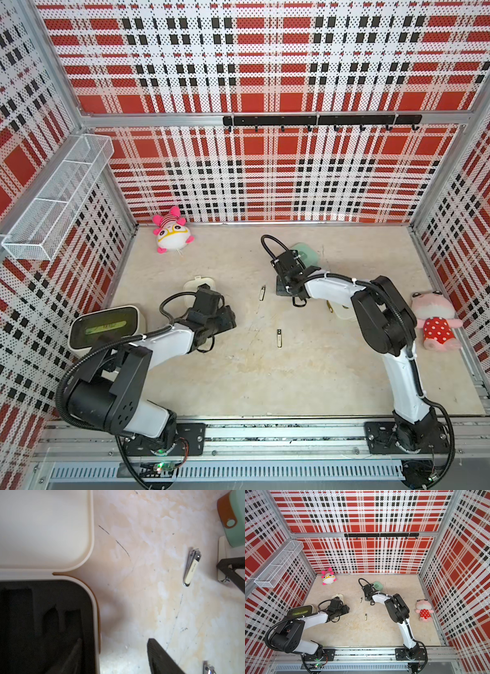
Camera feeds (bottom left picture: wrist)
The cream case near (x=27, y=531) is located 12 centimeters from the end effector's fingertips.
